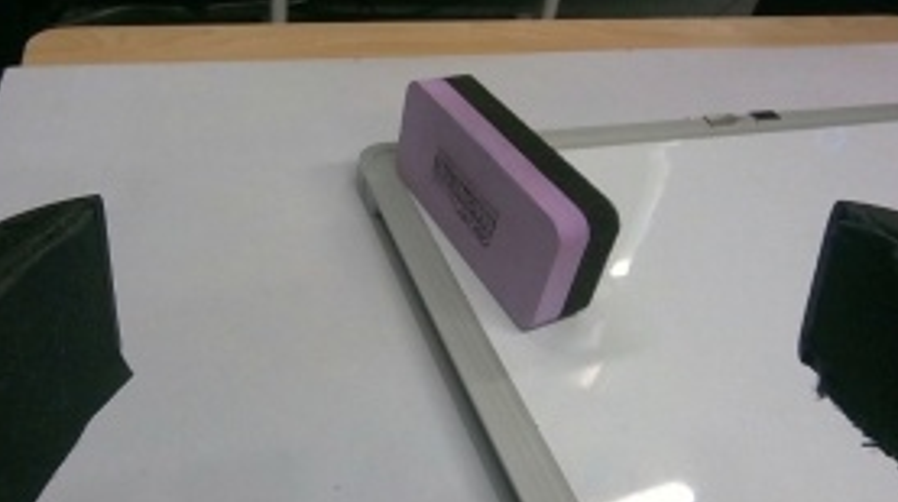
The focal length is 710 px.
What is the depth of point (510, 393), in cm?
23.2
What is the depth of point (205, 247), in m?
0.29
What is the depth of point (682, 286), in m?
0.29
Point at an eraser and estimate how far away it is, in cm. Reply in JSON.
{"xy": [526, 221], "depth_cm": 24.1}
